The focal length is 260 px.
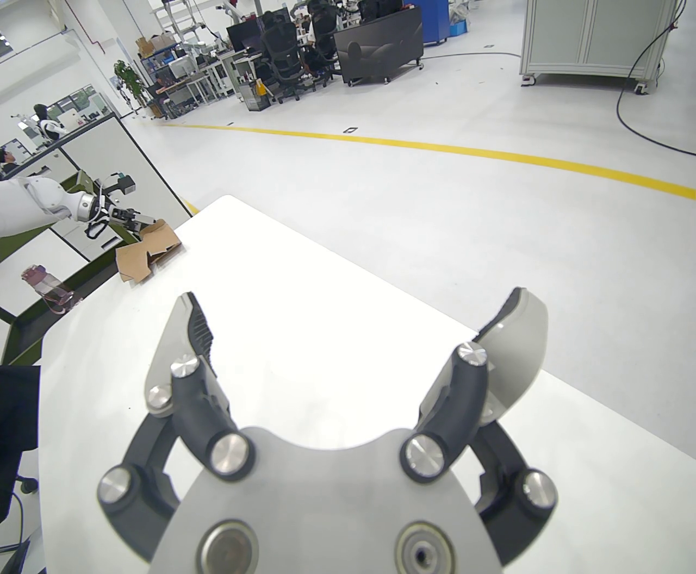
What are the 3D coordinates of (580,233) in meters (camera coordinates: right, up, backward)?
(1.026, 0.164, -1.062)

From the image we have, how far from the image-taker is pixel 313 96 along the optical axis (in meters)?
3.310

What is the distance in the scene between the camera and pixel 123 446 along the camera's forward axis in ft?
1.110

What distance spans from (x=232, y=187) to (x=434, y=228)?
1.701 metres

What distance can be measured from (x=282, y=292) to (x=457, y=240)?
3.393ft

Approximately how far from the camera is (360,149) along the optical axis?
6.840ft

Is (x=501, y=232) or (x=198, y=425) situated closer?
(x=198, y=425)

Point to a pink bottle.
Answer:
(46, 286)

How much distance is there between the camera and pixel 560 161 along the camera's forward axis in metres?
1.399

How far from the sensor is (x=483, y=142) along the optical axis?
1.713 meters

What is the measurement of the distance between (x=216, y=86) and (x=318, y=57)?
1.884 m

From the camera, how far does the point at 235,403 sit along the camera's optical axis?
337mm

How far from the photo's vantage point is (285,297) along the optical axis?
0.433m

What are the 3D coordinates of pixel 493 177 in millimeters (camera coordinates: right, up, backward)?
(859, 543, -1457)

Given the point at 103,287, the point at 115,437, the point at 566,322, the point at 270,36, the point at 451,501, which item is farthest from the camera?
the point at 270,36

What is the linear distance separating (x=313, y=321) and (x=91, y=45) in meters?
6.566

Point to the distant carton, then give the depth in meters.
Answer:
(148, 254), 0.596 meters

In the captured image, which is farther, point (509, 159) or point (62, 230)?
point (509, 159)

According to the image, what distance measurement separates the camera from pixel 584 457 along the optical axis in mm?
202
